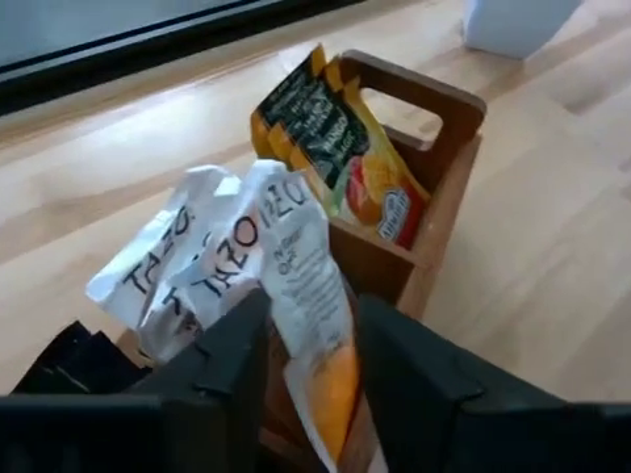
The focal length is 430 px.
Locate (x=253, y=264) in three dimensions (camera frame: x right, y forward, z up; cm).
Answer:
(-1.7, 11.3, -0.8)

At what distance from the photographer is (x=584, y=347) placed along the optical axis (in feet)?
0.66

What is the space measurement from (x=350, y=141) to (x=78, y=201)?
0.446 ft

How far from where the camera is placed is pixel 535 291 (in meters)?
0.22

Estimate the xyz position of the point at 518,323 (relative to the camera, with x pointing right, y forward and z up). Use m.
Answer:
(0.093, 0.203, -0.040)

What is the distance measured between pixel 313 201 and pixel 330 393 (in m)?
0.06

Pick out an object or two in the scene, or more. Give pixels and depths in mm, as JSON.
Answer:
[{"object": "wooden tray", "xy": [410, 158], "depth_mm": 216}]

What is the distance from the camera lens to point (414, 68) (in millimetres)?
312

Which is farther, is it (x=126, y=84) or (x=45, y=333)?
(x=126, y=84)

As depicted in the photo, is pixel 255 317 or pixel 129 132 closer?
pixel 255 317

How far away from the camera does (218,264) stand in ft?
0.36

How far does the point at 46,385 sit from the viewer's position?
91 millimetres

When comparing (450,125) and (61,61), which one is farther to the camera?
(61,61)

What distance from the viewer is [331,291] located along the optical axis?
0.13 m

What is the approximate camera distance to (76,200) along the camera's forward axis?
20.3 cm

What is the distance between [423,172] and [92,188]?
16.8cm

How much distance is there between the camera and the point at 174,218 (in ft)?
0.39

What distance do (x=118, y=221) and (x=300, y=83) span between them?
0.11 metres
